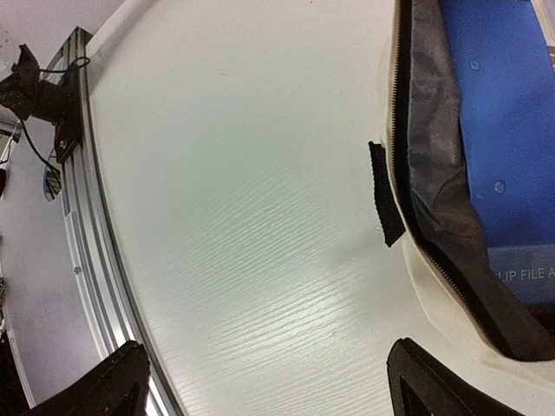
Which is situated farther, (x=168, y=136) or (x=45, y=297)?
(x=45, y=297)

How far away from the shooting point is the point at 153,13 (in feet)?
1.197

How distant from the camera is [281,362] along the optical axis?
222 millimetres

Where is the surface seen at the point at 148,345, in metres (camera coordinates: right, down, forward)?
(-0.133, 0.148, 0.283)

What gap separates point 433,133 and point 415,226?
2.24 inches

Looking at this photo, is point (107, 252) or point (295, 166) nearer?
point (295, 166)

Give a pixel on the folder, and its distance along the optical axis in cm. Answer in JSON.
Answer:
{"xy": [499, 130], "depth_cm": 14.9}

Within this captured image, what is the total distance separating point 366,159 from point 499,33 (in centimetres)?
15.0

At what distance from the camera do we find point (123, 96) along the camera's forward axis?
0.357 meters

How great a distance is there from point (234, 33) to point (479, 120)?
25.5 cm

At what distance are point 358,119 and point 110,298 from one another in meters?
0.319

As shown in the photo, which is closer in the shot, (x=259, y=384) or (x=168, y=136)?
(x=259, y=384)

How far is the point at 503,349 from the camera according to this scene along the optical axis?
0.334ft

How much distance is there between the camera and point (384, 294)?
0.196 m

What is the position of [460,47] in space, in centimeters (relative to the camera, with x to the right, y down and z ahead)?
(13.4, -11.5, 16.1)

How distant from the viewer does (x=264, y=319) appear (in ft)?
0.765

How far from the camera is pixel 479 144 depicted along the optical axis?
0.154 metres

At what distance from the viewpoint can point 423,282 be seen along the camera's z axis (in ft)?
0.564

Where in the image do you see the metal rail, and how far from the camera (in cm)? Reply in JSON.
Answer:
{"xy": [82, 173], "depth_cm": 35.7}
